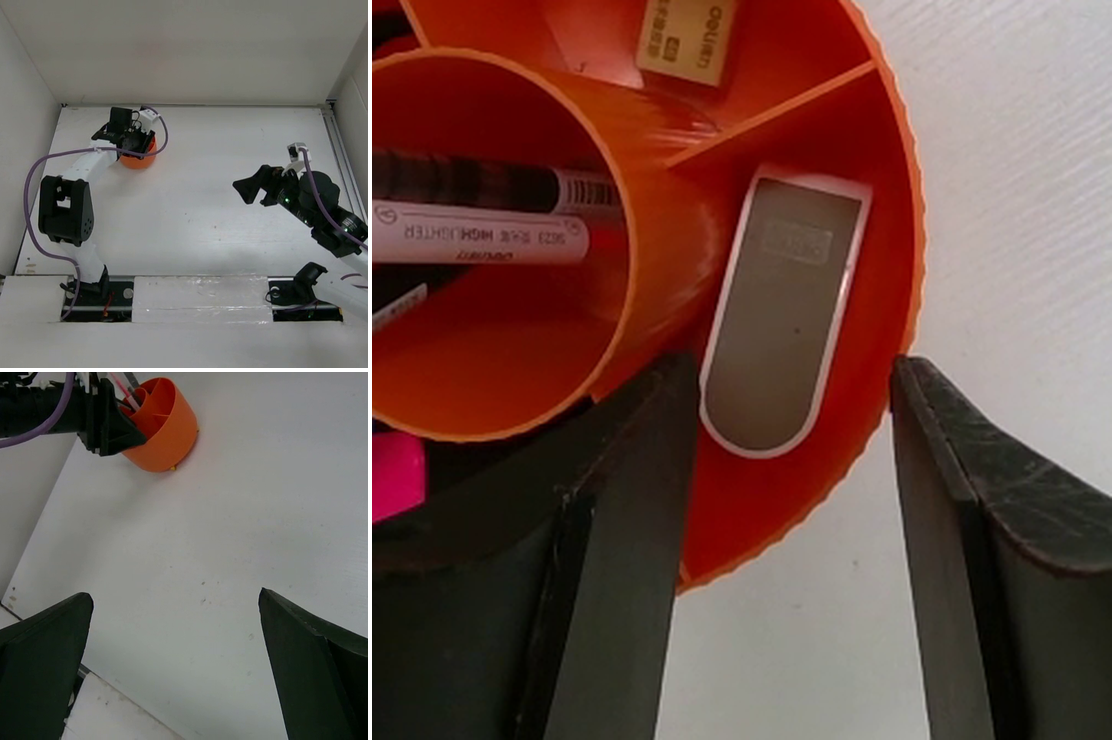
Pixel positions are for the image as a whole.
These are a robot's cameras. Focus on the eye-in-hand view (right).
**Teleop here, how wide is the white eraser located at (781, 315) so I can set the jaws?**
2.6 cm

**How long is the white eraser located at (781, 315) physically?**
6.1 cm

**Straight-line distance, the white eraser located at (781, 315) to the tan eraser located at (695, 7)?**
7.4 cm

